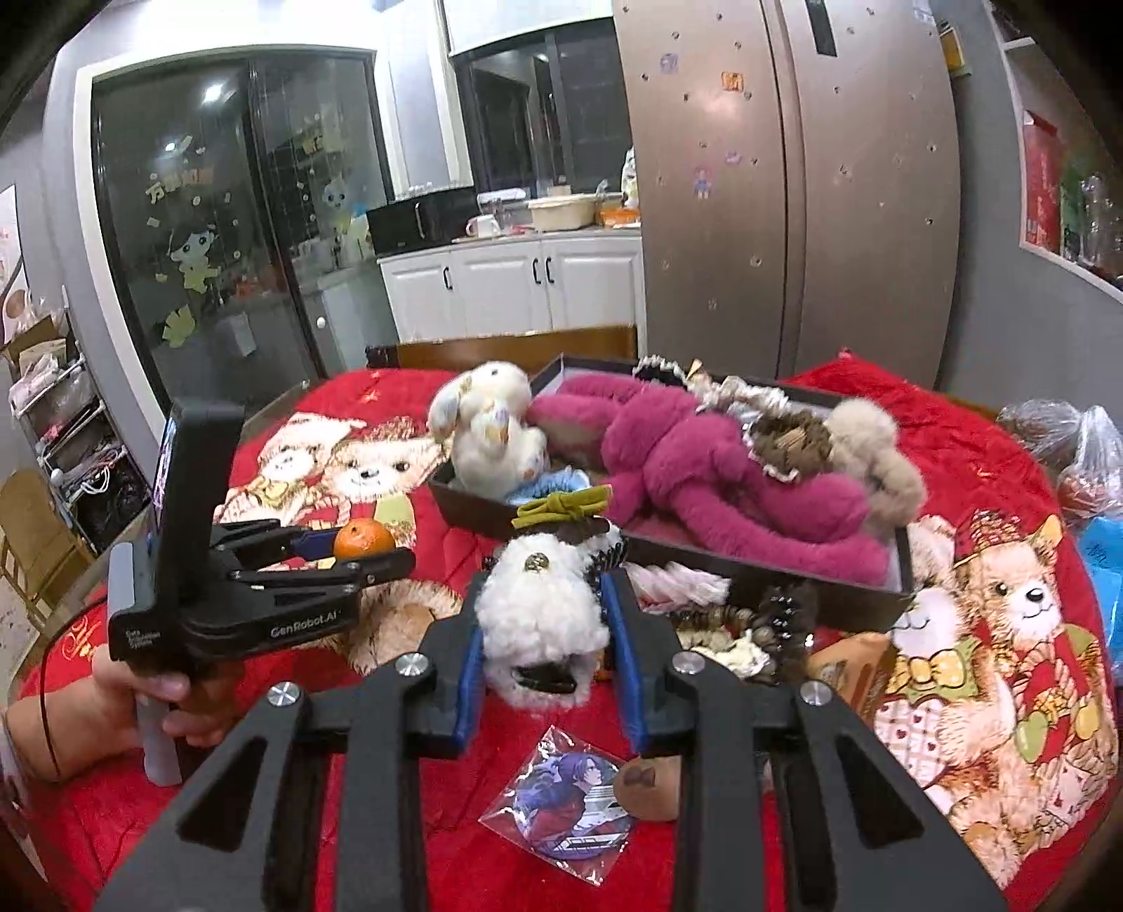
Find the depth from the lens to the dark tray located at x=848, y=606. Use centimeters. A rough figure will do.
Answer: About 18 centimeters
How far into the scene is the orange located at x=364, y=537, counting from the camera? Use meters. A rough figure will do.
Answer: About 0.23 meters
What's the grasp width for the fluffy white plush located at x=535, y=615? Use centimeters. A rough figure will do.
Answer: About 3 centimeters
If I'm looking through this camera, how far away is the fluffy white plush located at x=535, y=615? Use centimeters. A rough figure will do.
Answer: About 10 centimeters
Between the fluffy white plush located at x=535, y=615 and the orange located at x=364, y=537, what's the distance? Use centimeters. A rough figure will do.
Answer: About 17 centimeters
